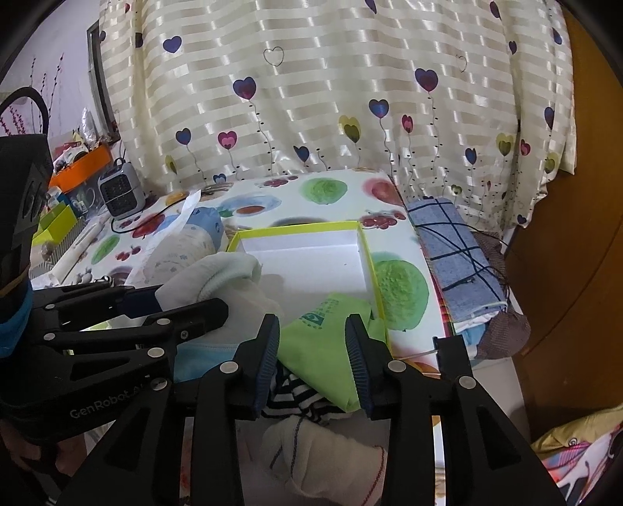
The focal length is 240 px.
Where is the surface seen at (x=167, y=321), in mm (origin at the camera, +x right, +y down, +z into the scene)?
(-67, 28, 95)

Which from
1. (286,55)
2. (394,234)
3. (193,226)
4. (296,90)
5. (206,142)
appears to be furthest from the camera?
(206,142)

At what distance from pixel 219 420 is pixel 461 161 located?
0.73 metres

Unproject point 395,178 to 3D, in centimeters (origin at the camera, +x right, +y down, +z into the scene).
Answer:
(22.2, -21.5, 56.6)

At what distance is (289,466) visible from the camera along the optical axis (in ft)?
0.31

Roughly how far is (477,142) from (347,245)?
1.810 ft

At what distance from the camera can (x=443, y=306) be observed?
0.700 feet

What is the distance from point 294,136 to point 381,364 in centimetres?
58.7

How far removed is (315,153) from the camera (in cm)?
56.8

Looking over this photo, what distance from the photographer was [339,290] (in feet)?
0.79

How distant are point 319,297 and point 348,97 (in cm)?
48.7

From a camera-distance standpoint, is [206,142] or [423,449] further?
[206,142]

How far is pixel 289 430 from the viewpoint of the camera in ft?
0.37

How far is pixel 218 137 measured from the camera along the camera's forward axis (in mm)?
526

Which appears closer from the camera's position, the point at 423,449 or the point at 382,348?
the point at 423,449

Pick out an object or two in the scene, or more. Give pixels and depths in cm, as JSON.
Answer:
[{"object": "lime-green cloth", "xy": [315, 342], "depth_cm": 17.5}, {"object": "cream sock", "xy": [323, 459], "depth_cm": 9.5}, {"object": "folded blue checked cloth", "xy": [452, 253], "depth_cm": 49.7}]

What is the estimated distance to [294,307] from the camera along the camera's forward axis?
0.23 m

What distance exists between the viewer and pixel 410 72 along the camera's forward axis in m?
0.41
